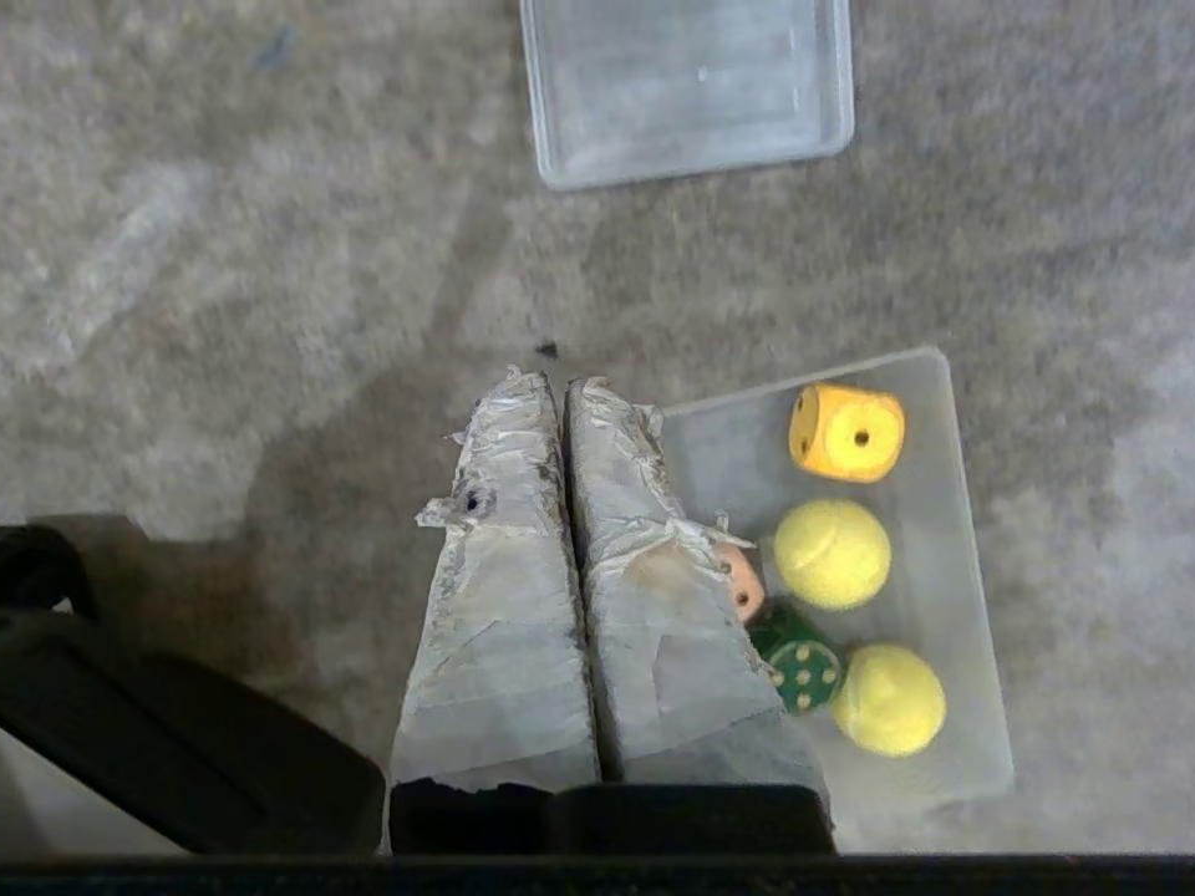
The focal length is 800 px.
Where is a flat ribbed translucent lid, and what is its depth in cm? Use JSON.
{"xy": [687, 85], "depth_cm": 47.6}
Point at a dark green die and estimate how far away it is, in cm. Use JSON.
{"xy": [799, 666], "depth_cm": 47.9}
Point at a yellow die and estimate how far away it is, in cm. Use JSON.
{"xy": [848, 432], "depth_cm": 45.1}
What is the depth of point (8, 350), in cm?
52.5
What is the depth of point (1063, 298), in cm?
48.8
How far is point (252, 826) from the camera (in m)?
0.353
